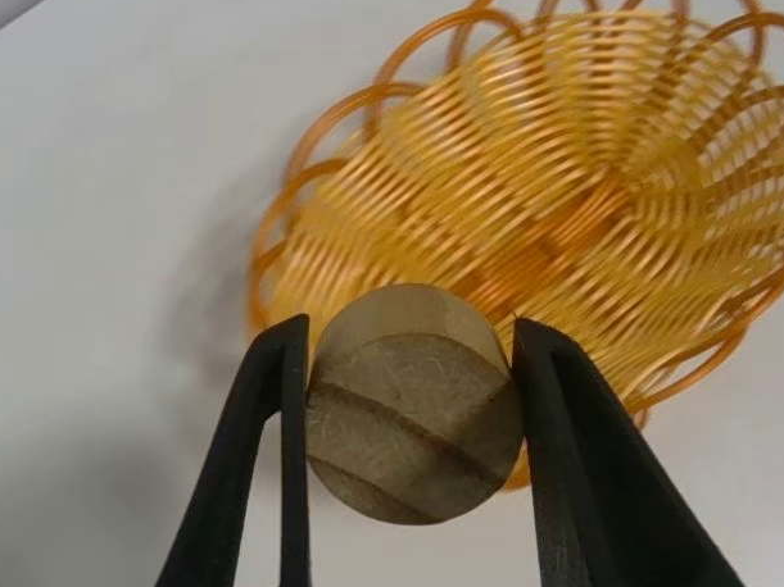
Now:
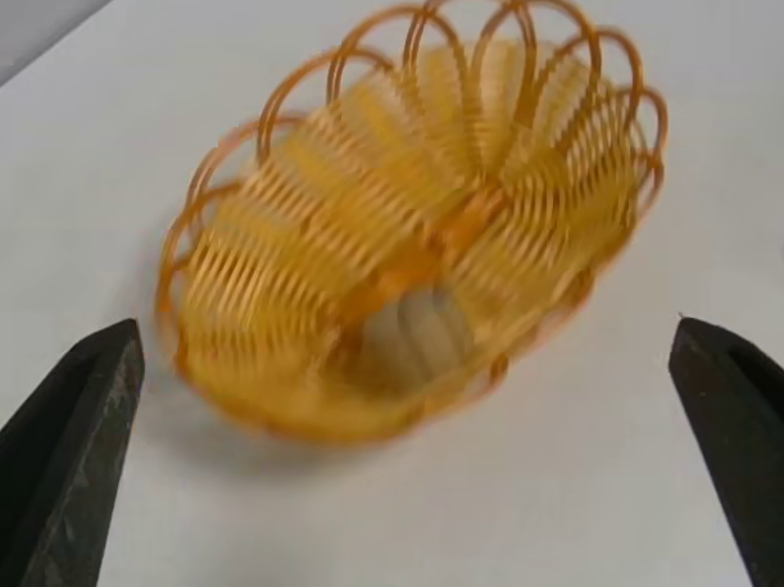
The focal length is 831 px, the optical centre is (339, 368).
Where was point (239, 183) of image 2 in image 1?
[343, 160]
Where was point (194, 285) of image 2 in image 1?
[284, 279]
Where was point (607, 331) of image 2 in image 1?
hidden
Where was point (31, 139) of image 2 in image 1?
[80, 63]
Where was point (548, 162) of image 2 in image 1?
[679, 158]
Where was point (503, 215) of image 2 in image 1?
[625, 218]
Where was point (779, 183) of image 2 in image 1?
out of view
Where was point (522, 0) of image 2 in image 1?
out of view
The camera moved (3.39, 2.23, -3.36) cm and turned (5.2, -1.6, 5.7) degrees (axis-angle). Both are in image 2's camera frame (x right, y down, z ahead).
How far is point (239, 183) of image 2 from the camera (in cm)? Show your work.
Same point in image 1: (343, 160)
Lens distortion: small
Corrected for the turn = (343, 160) rotated by (-5.2, 1.6, -5.7) degrees = (349, 238)
Parallax in x = 349 - 239 = 110 px
Pixels from centre = 349 - 339 = 10 px
Depth = (focal length * move right - pixels from centre * move ahead) / parallax = (831 * 3.39 - 10 * (-3.36)) / 110 = (2817.09 - (-33.6)) / 110 = 2850.69 / 110 = 25.9 cm
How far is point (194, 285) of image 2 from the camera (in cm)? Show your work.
Same point in image 1: (284, 279)
Lens distortion: small
Corrected for the turn = (284, 279) rotated by (-5.2, 1.6, -5.7) degrees = (303, 359)
Parallax in x = 303 - 194 = 109 px
Pixels from centre = 303 - 339 = -36 px
Depth = (focal length * move right - pixels from centre * move ahead) / parallax = (831 * 3.39 - (-36) * (-3.36)) / 109 = (2817.09 - 120.96) / 109 = 2696.13 / 109 = 24.7 cm
